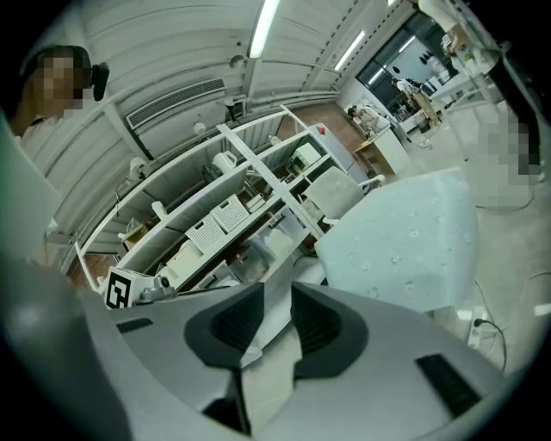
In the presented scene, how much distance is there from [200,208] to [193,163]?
0.490 metres

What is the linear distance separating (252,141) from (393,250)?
74.97 inches

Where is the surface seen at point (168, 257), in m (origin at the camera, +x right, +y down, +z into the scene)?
(-1.280, 0.471, 1.261)

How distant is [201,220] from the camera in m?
0.911

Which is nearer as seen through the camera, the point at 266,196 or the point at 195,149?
the point at 195,149

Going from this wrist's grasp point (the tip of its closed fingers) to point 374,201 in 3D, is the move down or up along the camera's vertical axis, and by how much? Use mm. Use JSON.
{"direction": "up", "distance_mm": 131}

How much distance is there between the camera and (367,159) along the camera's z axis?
245.9cm

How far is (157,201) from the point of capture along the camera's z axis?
3.640ft

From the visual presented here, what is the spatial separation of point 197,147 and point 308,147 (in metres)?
1.248

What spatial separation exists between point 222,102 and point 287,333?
9.299 ft

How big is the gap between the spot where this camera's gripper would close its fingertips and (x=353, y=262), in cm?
35.3

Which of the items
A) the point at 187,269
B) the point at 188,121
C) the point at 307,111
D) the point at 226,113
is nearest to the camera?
the point at 187,269

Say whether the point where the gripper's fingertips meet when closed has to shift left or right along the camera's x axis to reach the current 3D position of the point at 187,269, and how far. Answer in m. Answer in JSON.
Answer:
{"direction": "left", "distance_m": 0.654}

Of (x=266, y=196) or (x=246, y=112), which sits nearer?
(x=266, y=196)

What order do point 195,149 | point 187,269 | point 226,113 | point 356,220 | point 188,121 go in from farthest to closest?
point 226,113
point 188,121
point 195,149
point 187,269
point 356,220

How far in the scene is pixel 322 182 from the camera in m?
1.224

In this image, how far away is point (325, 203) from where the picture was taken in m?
1.158

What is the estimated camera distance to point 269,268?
99.0 centimetres

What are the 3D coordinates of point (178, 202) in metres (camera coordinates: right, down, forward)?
(-1.223, -0.191, 1.419)

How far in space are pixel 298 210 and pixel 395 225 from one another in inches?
35.21

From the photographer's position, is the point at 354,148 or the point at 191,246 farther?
the point at 354,148

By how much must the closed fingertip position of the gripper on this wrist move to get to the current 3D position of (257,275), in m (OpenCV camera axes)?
(-0.127, 0.393, 0.846)

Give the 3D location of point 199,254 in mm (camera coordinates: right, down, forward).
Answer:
(-597, 289, 917)

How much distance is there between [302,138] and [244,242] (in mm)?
1575

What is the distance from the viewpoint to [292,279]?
1.426 m

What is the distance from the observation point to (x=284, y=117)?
5.272ft

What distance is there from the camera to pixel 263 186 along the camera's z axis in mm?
1817
